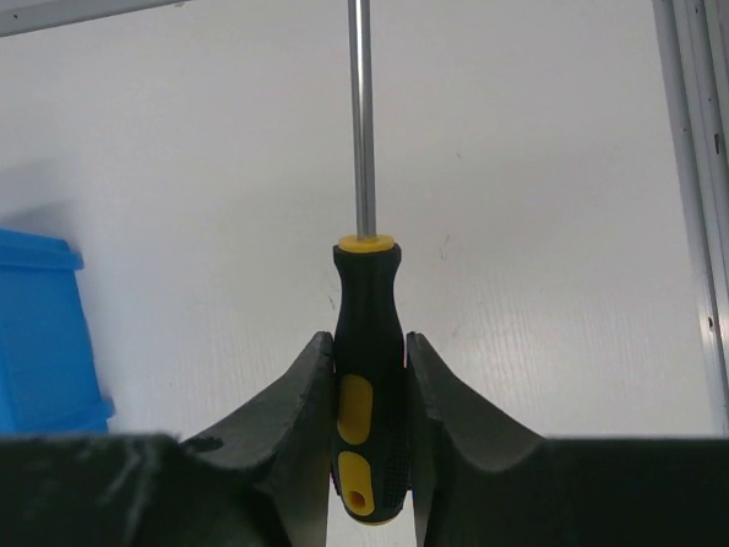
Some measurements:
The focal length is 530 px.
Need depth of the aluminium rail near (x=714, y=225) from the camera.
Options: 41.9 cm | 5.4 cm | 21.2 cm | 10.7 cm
41.9 cm
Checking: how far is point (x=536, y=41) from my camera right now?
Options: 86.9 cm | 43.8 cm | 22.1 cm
43.8 cm
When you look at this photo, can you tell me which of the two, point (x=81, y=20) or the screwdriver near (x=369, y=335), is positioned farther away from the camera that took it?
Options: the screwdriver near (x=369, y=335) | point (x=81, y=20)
point (x=81, y=20)
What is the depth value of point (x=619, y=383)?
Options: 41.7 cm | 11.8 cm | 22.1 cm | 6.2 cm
41.7 cm
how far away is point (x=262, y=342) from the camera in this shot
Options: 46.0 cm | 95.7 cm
46.0 cm
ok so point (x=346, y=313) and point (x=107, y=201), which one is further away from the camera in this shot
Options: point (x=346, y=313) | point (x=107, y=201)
point (x=107, y=201)
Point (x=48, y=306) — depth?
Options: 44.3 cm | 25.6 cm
44.3 cm
